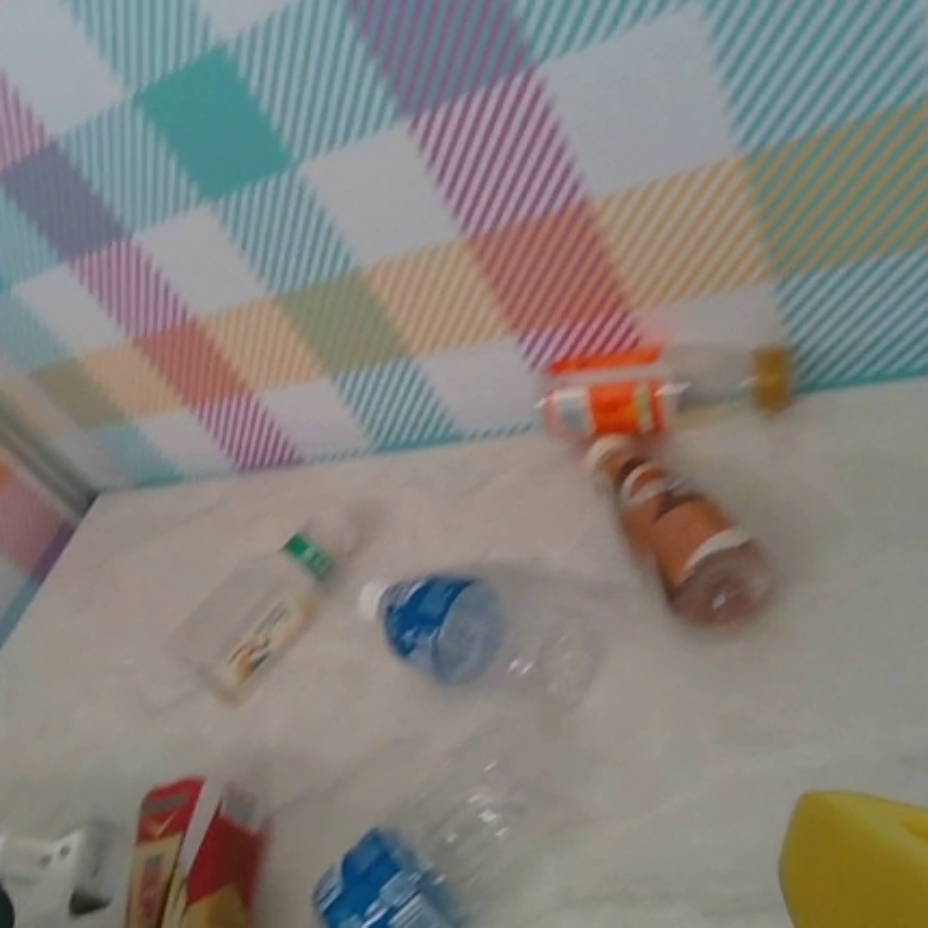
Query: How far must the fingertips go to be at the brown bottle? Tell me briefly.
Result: 39.5 centimeters, roughly.
